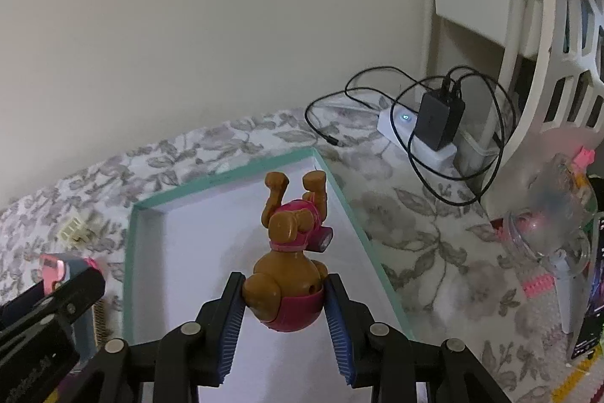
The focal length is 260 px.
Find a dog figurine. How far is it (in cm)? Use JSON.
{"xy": [282, 292], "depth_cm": 10.5}
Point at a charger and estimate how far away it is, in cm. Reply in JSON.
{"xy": [440, 111], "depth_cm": 22.6}
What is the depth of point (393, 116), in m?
0.309
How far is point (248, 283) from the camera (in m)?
0.108
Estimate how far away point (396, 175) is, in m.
0.285
